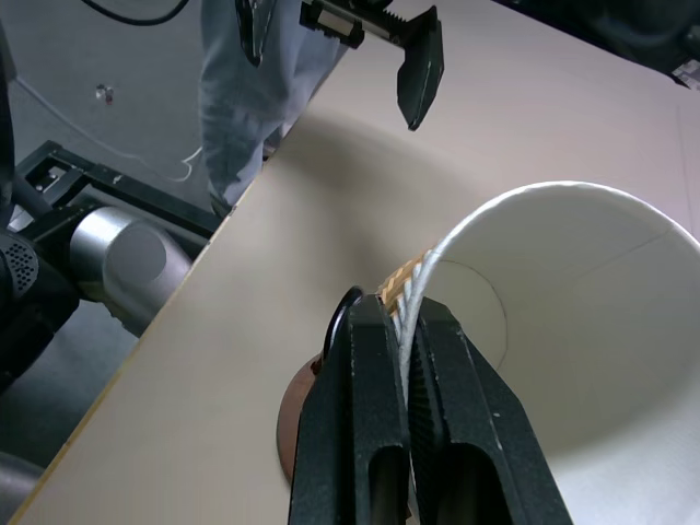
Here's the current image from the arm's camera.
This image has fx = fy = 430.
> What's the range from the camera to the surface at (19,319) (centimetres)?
33.0 centimetres
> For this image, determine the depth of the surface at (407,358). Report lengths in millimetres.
71 millimetres
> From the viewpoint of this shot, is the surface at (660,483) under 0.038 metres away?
no
